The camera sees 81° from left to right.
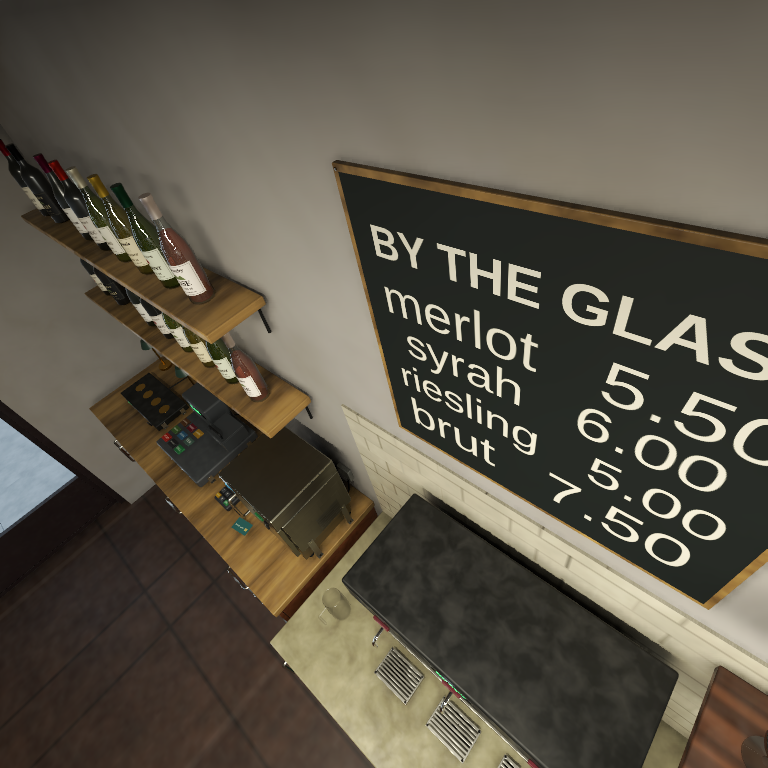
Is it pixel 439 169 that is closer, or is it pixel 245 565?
pixel 439 169

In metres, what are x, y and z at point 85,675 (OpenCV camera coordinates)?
(-1.702, 1.662, 2.539)

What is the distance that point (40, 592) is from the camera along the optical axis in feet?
9.63

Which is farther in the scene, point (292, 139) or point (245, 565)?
point (245, 565)

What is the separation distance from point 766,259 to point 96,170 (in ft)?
6.00

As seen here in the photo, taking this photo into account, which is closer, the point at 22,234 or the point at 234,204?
the point at 234,204

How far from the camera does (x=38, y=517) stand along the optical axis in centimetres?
292.4

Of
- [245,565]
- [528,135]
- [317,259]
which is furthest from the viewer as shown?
[245,565]

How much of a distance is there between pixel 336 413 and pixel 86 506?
266.3 cm

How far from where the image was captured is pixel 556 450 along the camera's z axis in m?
0.78

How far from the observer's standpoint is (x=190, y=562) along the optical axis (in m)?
2.89

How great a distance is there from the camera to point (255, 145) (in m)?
0.81

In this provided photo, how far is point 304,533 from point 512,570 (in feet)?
2.71

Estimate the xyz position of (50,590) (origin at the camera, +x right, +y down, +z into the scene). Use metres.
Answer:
(-2.197, 1.360, 2.933)

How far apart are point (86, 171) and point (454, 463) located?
1637 millimetres

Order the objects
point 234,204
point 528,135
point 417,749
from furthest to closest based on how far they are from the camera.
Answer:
point 417,749
point 234,204
point 528,135

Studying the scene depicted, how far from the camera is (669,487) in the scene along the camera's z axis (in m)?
0.65

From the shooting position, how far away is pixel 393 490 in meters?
1.61

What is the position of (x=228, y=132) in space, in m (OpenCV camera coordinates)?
(-0.292, -0.472, 0.836)

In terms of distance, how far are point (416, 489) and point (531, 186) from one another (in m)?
1.08

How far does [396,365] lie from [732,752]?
0.94 metres

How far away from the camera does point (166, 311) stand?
126.4 cm

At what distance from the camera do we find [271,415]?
150.6 cm
